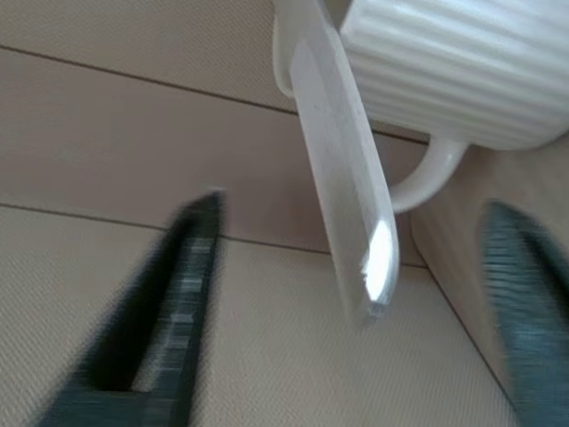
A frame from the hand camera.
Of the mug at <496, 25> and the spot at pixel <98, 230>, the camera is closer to the mug at <496, 25>.
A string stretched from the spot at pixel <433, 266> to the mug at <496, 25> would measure 0.13 metres.
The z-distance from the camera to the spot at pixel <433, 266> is 0.28 metres.
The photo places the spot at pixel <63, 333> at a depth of 0.19 metres.
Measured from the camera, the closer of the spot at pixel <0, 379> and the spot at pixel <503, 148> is the spot at pixel <0, 379>.
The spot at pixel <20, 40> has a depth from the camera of 0.25 metres.
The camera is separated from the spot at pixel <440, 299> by 0.26 metres.
